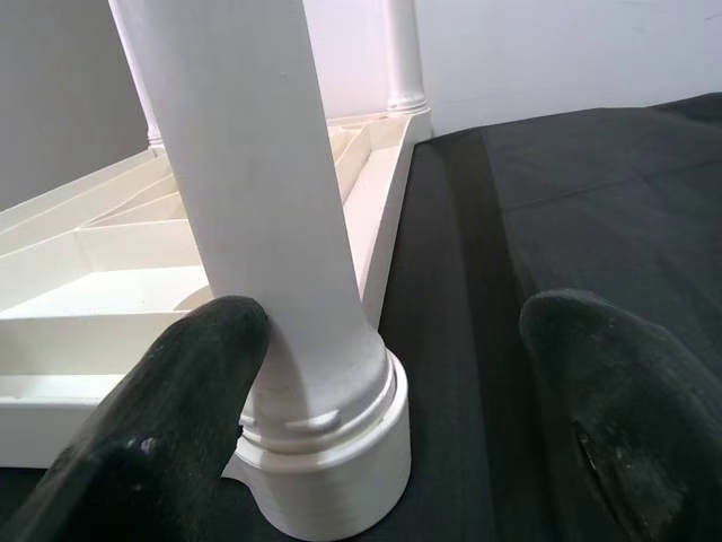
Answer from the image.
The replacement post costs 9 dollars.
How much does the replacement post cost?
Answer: 9 dollars
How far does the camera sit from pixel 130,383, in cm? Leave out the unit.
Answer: 6
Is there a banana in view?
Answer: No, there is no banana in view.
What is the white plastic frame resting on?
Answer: The white plastic frame is resting on a black cloth-like surface.
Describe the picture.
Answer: Two dark gripper fingers are near a white upright post on a white plastic frame with open compartments, on a black surface with pale walls behind.
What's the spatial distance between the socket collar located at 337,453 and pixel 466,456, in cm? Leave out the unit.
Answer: 4
